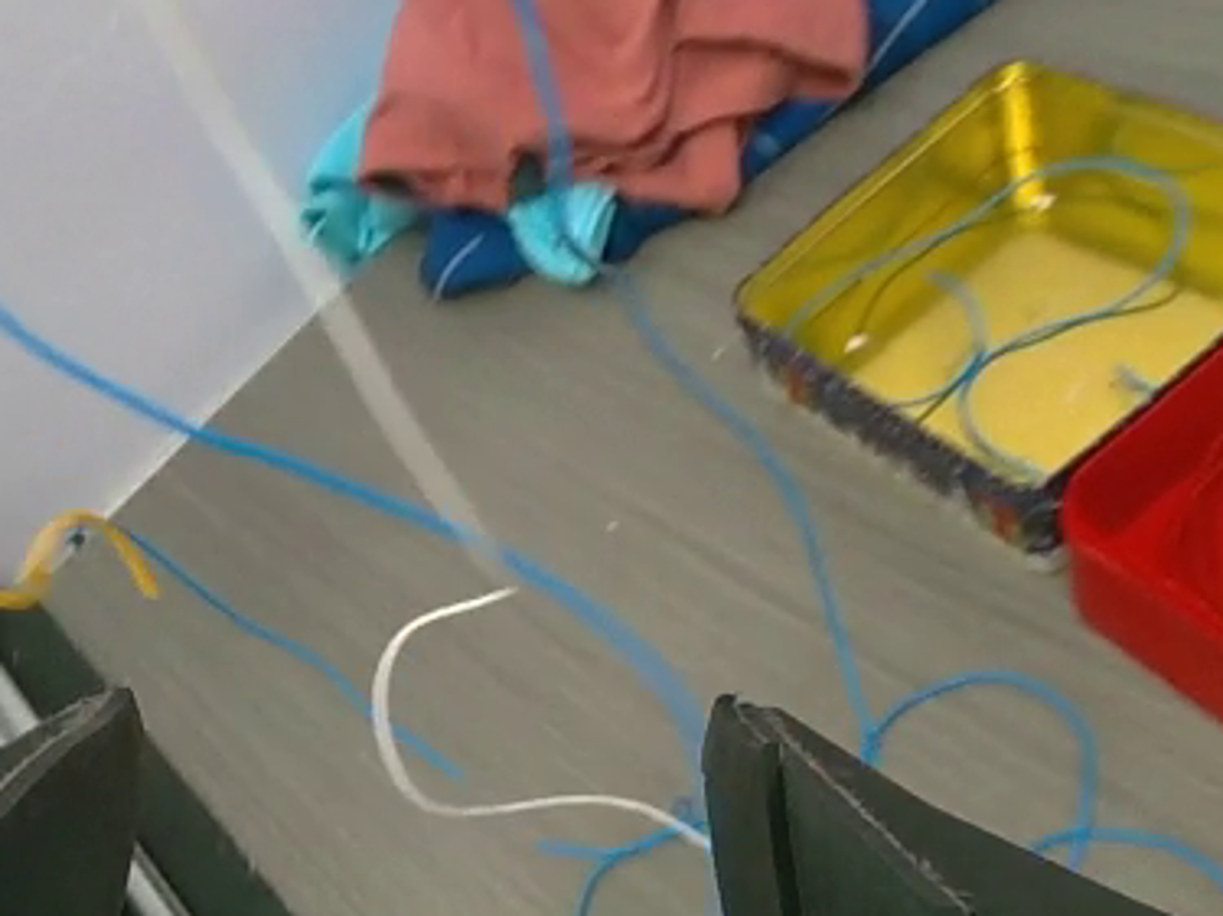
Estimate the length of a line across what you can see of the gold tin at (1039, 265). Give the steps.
Physical size ≈ 17.7 cm
Opposite edges: (872, 445), (1183, 111)
Size in pixels = √((1183 - 872)² + (445 - 111)²) = 456 px
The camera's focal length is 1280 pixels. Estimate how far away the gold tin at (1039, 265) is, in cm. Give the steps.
Depth = focal length × physical size / size in pixels = 1280 × 17.7 / 456 = 49.7 cm
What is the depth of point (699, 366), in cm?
59.7
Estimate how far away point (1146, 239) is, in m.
0.527
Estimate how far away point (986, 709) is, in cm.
45.3
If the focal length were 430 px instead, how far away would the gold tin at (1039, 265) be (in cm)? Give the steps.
Depth = focal length × physical size / size in pixels = 430 × 17.7 / 456 = 16.7 cm
